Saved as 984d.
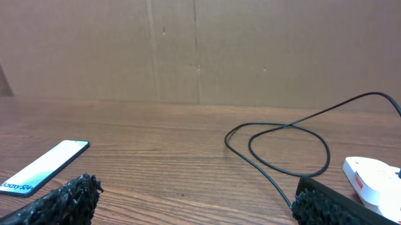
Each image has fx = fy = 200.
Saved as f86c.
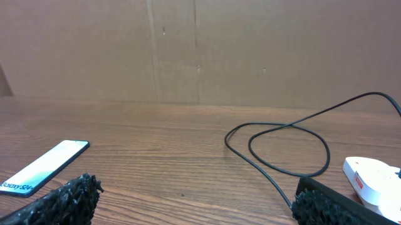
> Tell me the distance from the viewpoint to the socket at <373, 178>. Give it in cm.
~26.9 cm.
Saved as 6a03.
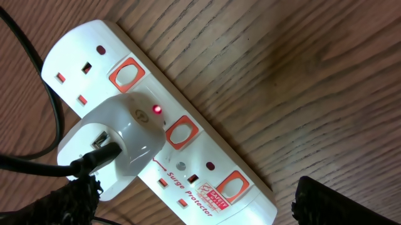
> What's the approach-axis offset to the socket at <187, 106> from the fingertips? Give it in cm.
~6.4 cm.
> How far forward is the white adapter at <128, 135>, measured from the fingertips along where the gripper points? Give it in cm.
~2.4 cm.
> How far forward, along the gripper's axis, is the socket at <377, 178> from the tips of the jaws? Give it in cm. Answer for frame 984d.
~13.6 cm.
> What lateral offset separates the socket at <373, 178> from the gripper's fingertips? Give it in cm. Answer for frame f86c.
Right by 23.2 cm.
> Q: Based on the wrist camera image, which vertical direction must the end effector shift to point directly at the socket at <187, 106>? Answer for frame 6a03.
Up.
